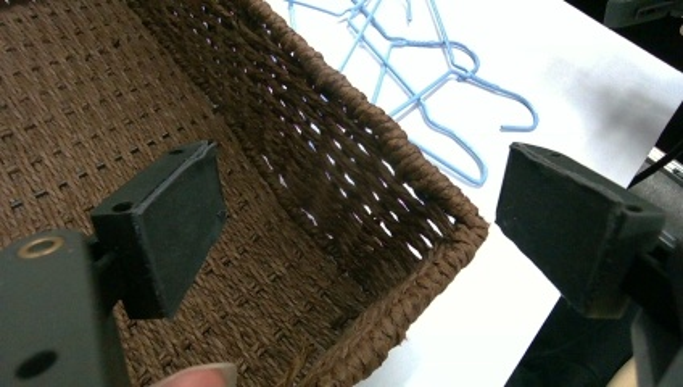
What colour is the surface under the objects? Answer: The objects are on a plain white surface.
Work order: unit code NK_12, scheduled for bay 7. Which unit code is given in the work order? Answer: NK_12
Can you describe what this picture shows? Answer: A gripper's two dark jaws are held over a brown woven basket, with light blue wire hangers lying beside it on a white surface.
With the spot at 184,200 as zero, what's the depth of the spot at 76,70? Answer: 178 millimetres
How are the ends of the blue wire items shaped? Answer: They are curved into open hooks.
